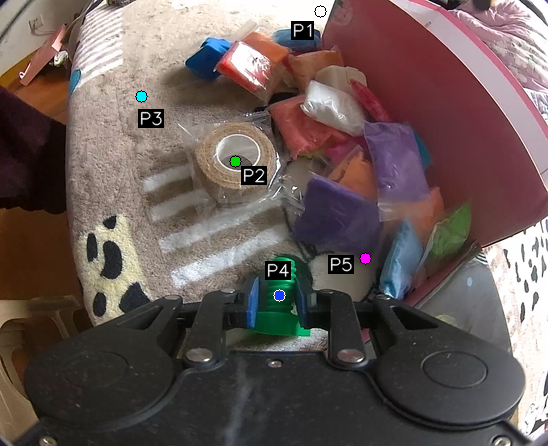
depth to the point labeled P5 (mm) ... 168
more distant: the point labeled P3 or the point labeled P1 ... point labeled P1
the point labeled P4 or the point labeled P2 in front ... point labeled P4
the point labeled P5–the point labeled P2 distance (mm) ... 110
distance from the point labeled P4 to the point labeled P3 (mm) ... 210
